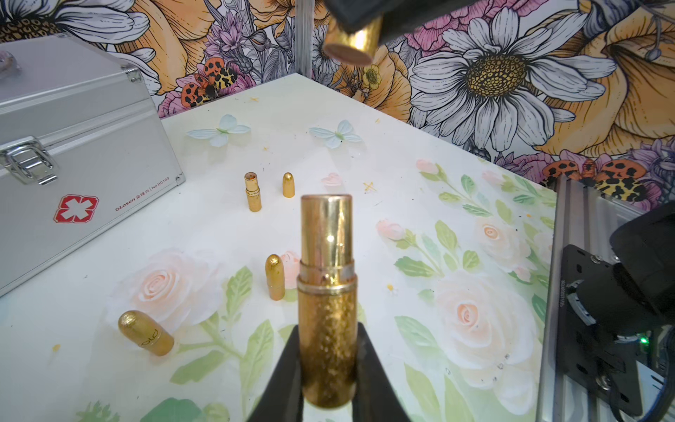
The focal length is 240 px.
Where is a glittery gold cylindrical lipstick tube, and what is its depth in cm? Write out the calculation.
Location: (327, 279)
Opposite edges: (298, 301), (357, 301)
Size in the image = 357 − 298 = 59 px
True size ≈ 1.7 cm
Depth = focal length × true size ÷ size in the image = 240 × 1.7 ÷ 59 = 6.9 cm
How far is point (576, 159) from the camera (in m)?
0.482
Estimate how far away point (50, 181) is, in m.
0.242
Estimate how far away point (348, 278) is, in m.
0.069
